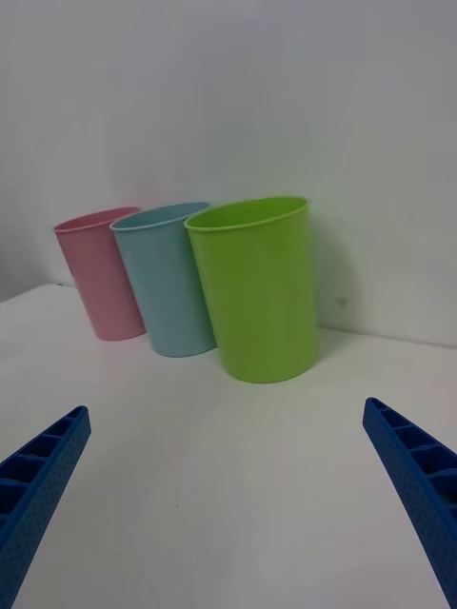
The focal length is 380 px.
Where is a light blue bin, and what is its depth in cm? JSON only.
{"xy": [157, 254], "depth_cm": 53.7}
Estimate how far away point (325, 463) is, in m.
0.378
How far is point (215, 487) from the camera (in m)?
0.377
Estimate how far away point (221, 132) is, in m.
0.571
